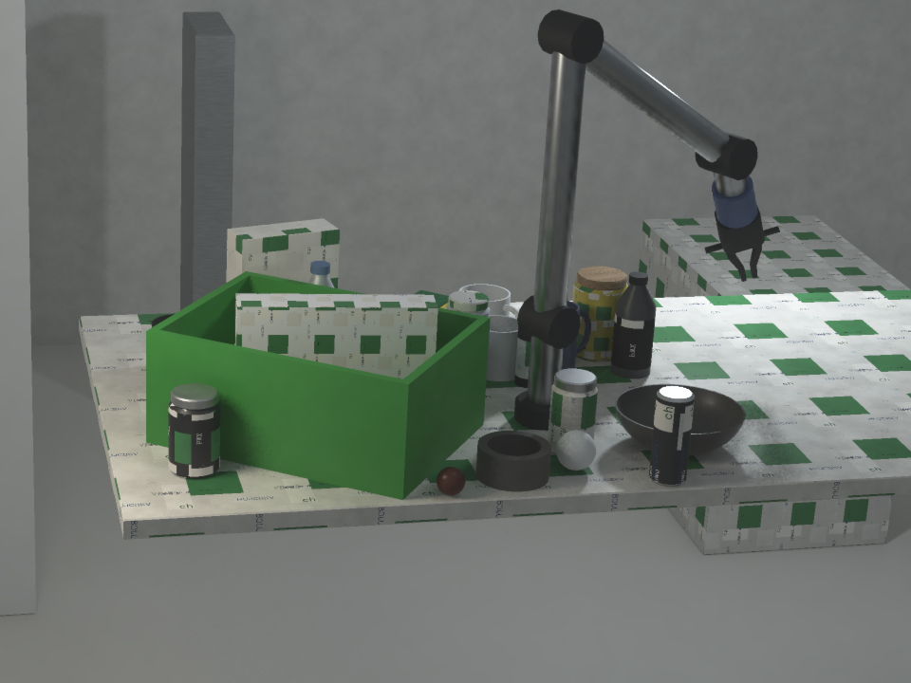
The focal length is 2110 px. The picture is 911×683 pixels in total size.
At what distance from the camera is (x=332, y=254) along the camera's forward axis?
329.5 centimetres

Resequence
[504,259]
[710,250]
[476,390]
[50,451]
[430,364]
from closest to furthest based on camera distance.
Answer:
[430,364], [476,390], [710,250], [50,451], [504,259]

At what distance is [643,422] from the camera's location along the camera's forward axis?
10.304 feet

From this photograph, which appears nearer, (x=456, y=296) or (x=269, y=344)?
(x=269, y=344)

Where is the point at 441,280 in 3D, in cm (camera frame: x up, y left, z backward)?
(17.0, 3.8, -587.4)

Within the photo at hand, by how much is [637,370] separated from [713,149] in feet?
1.34

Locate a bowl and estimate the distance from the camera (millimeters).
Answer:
(707, 423), 3143 millimeters

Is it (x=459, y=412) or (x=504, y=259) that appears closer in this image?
(x=459, y=412)

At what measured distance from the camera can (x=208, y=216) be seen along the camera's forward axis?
4.89 metres

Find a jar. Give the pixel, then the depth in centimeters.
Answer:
[194, 431], 286.9 centimeters

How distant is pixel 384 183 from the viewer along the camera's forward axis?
5.73 meters

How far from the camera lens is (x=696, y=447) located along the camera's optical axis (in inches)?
118.67

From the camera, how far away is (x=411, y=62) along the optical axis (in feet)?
18.47

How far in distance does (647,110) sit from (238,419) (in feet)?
2.42

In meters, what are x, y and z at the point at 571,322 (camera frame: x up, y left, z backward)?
(0.028, -0.170, -3.087)

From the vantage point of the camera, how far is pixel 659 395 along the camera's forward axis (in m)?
2.93

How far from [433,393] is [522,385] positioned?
0.40 metres

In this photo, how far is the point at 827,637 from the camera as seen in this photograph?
436.3 cm

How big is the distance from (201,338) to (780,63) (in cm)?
316.4
